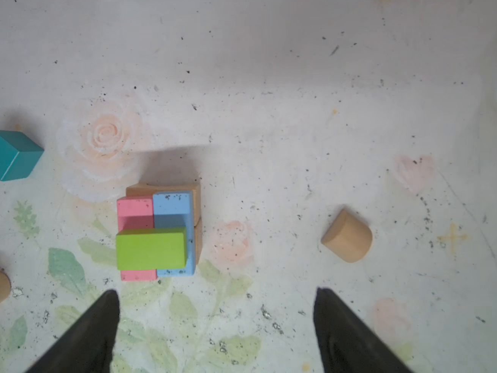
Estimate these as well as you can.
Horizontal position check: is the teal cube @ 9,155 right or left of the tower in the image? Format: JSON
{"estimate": "left"}
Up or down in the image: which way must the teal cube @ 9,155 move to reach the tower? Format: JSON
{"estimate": "down"}
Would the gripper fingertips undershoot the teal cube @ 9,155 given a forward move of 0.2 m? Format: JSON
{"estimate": false}
